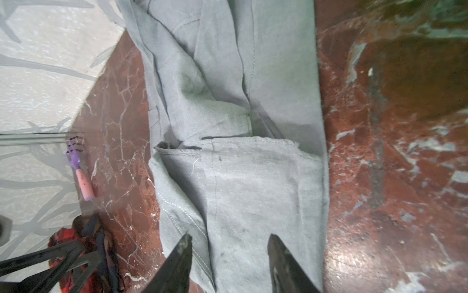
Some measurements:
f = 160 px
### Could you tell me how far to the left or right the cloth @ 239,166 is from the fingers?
14 mm to the right

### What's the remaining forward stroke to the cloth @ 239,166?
80 mm

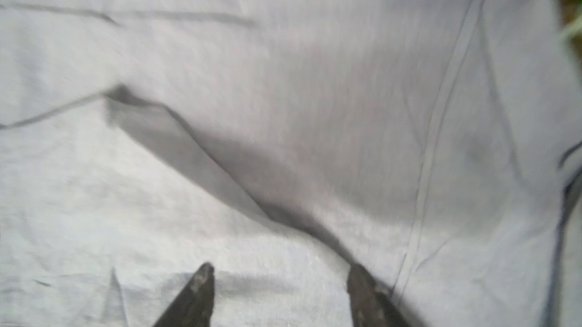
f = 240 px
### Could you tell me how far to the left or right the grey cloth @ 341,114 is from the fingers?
46 mm to the right

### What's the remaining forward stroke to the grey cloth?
93 mm

